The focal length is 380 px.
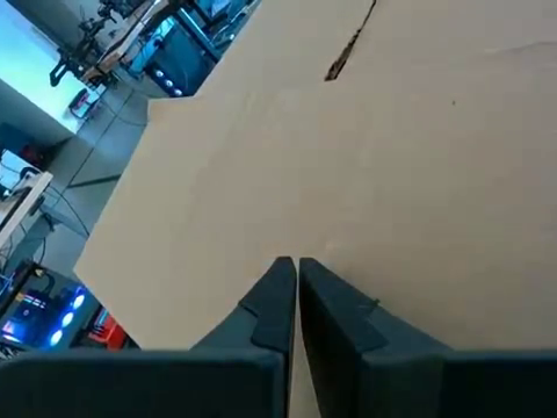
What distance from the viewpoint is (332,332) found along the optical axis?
7.2 centimetres

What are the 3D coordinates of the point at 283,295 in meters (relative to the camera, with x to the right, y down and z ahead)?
(0.001, 0.018, 0.078)

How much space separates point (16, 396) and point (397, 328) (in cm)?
5.6

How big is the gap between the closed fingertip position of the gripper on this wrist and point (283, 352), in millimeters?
52

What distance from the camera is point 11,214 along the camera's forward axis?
1877mm

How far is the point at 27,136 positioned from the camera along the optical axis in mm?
3710

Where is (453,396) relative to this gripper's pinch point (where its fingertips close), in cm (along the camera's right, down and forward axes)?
(1.1, -0.2, -7.4)

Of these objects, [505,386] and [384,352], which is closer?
[505,386]

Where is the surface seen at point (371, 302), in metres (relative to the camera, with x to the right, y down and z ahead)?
(0.019, 0.019, 0.077)

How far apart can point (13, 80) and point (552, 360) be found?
4448 millimetres

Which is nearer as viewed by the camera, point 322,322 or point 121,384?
point 121,384

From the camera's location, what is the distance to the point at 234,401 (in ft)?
0.115

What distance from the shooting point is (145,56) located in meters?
2.867

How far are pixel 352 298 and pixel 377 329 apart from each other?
13 mm

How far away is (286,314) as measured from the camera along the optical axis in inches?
2.79

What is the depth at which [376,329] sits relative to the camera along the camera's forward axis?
6.5 cm

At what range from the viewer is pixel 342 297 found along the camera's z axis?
0.257 feet

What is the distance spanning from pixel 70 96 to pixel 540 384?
14.758ft

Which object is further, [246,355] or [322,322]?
[322,322]

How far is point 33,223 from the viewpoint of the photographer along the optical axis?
6.533 ft

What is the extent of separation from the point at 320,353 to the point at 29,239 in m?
2.345

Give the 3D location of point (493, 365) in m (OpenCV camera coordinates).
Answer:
(0.020, 0.014, 0.035)
